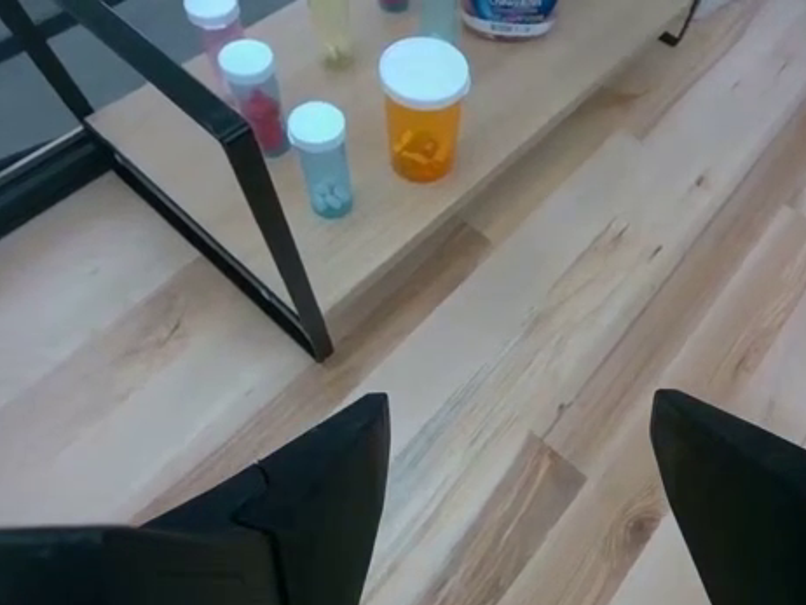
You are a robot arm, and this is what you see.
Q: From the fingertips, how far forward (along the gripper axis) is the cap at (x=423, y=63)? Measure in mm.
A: 216 millimeters
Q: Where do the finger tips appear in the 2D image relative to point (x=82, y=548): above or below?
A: Above
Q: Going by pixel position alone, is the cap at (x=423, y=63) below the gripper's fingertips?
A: No
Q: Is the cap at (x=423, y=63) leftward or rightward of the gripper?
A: Left
